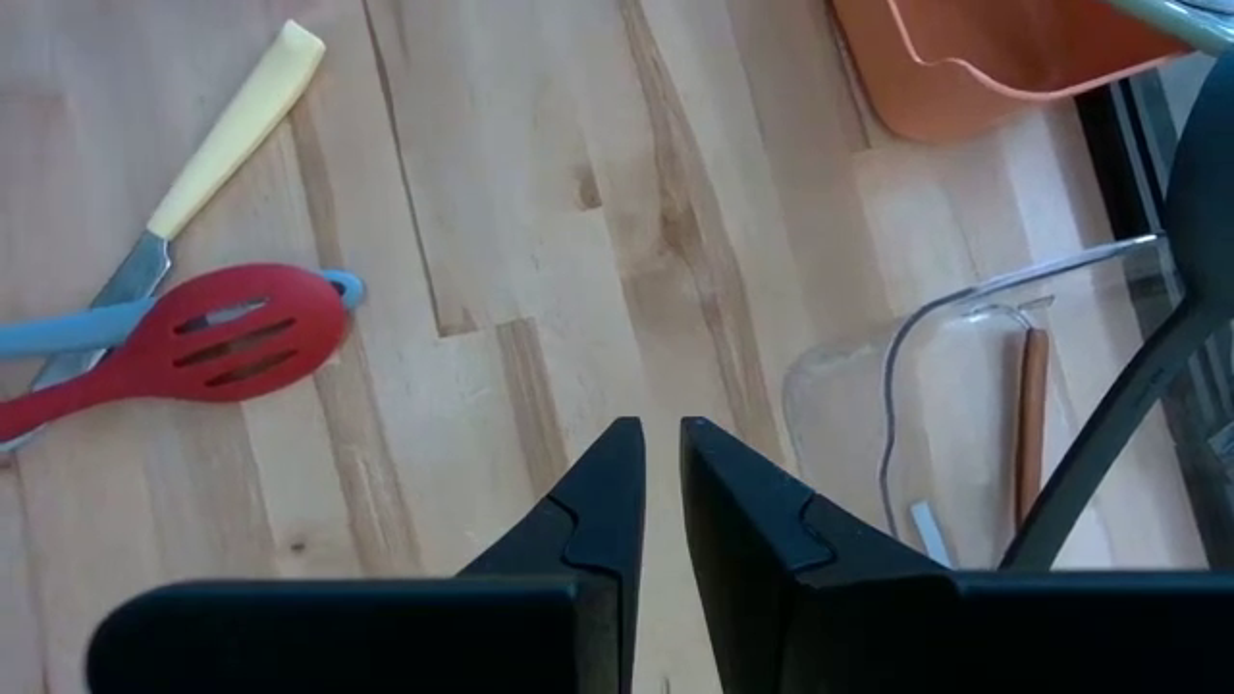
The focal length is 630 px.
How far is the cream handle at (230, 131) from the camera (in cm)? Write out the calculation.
Real size ≈ 2.0 cm
Edges: (216, 122), (255, 149)
Size in pixels = √((255 − 216)² + (149 − 122)²) = 47 px
Distance = focal length × real size / size in pixels = 630 × 2.0 / 47 = 26.8 cm
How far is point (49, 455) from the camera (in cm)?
25.8
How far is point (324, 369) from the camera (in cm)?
27.7
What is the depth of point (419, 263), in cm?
28.7
